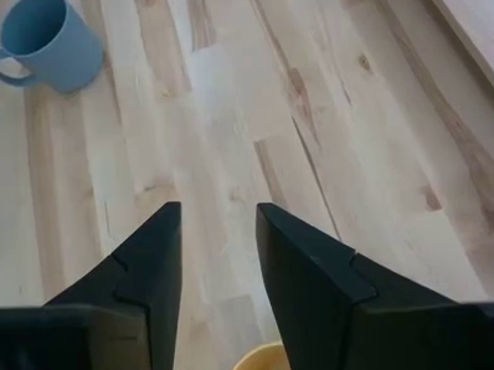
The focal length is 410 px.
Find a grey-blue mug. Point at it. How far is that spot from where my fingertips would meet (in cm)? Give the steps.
Where the fingertips would meet: pixel (231, 220), depth ≈ 10.9 cm
Grey-blue mug: pixel (45, 50), depth ≈ 40.9 cm
Ahead = object depth - fingertip depth = 40.9 - 10.9 = 30.0 cm
Right of the fingertips ≈ -15.9 cm
Down from the fingertips ≈ -12.1 cm
Distance = √(ahead² + right² + down²) = √(30.0² + (-15.9)² + (-12.1)²) = 36.0 cm
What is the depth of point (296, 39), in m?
0.430
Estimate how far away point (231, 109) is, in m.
0.424
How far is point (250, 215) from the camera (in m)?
0.380
